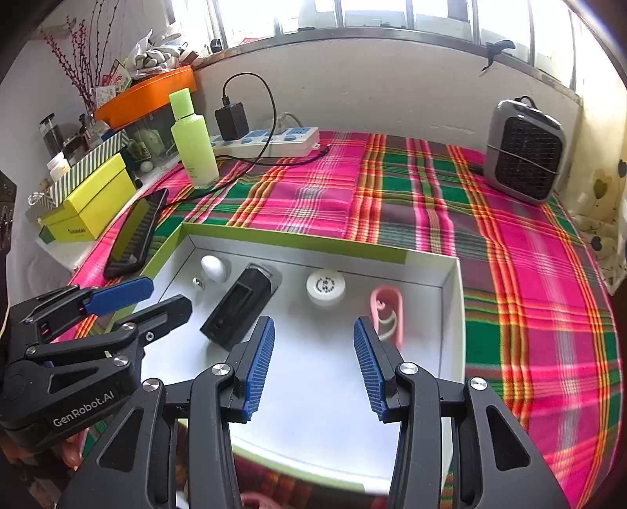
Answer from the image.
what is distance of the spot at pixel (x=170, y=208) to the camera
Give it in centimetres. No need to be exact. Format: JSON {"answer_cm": 30}
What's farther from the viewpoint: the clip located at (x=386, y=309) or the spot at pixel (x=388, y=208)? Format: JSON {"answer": "spot at pixel (x=388, y=208)"}
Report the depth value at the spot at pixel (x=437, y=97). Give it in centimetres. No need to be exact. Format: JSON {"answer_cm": 35}
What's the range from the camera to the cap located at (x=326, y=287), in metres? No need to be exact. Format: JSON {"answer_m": 0.16}
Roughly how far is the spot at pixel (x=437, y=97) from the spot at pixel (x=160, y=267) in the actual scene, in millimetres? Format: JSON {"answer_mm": 545}
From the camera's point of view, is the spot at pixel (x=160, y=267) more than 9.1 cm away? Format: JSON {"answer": true}
